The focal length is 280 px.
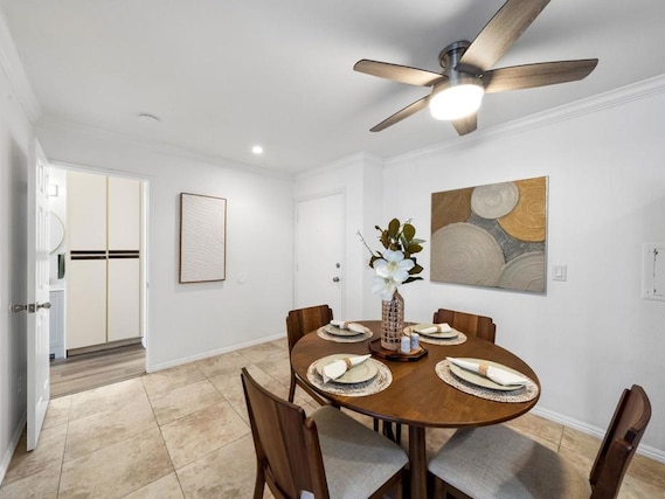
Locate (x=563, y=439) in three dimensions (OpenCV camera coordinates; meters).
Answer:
(1.59, 1.31, 1.98)

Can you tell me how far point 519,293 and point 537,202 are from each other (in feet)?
2.43

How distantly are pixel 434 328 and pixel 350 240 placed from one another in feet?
5.51

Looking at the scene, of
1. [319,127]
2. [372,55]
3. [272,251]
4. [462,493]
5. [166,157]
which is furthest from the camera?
[272,251]

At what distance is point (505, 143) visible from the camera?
2.42 m

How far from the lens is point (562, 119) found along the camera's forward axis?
7.05 ft

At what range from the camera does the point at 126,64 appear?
1.62 meters

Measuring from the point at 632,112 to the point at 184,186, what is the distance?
3.79 meters

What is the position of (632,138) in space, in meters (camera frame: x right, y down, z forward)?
(1.97, -0.73, 1.90)

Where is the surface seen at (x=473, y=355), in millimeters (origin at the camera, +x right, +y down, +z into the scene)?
(723, 546, 1468)

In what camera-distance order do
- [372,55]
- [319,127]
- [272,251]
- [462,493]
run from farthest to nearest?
[272,251] > [319,127] > [372,55] > [462,493]

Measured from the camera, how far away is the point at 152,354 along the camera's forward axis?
112 inches

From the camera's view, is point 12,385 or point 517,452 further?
point 12,385

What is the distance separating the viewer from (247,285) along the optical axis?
3610mm

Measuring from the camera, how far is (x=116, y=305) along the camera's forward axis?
3.51 metres

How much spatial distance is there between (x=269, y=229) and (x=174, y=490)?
281 centimetres

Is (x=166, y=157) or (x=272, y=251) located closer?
(x=166, y=157)

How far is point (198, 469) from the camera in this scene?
1631 millimetres

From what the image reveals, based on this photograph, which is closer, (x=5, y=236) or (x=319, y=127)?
(x=5, y=236)

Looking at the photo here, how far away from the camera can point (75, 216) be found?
326cm

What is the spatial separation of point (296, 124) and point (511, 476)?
2537 millimetres

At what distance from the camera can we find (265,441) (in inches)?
39.8

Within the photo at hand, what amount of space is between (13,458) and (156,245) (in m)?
1.79
